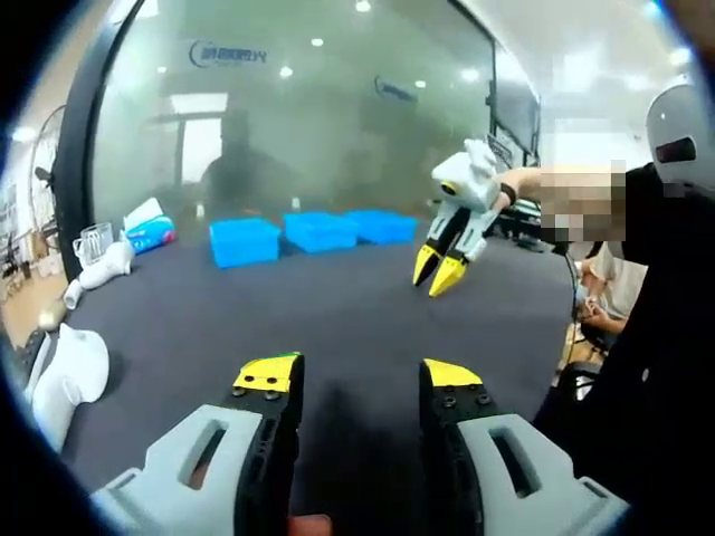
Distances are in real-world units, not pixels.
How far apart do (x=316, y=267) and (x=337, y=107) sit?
0.570 metres

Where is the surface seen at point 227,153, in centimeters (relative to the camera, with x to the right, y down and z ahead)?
(-36.9, -28.6, 50.7)

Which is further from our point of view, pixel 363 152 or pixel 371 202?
pixel 371 202

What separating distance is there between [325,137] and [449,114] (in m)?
0.692

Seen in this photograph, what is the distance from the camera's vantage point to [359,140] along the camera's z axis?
73.4cm

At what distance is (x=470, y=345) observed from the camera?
208 mm

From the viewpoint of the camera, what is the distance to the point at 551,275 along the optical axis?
0.418m

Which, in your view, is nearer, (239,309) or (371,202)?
(239,309)

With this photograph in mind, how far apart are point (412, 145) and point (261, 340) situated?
92.0 cm

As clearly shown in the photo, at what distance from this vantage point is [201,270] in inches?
12.77

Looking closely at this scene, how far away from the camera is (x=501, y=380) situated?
0.159 metres

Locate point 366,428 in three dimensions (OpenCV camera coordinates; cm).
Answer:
(0.1, 10.5, 12.2)

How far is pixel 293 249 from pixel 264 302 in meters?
0.215

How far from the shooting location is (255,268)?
0.353 metres

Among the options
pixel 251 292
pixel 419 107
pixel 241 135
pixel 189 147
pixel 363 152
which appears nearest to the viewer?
pixel 251 292

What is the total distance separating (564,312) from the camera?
26.3 centimetres

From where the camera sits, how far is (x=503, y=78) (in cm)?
59.7

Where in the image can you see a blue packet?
[151,236]
